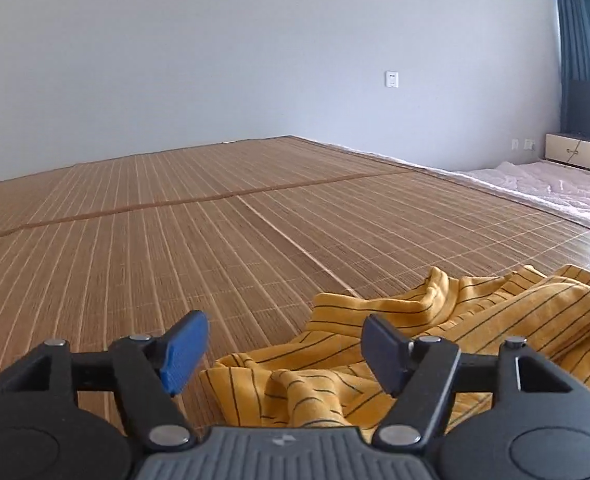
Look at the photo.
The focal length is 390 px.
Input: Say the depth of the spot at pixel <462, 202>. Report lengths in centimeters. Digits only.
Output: 69.5
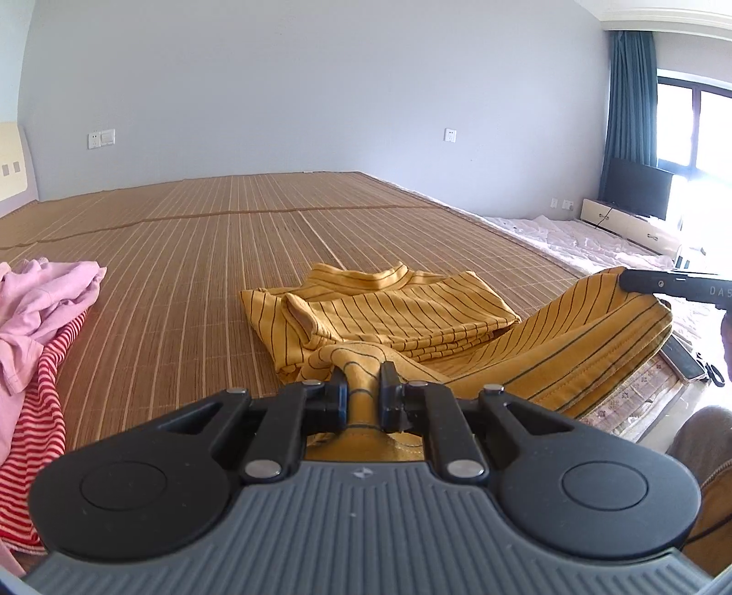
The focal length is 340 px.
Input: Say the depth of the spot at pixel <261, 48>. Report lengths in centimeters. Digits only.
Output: 139.5
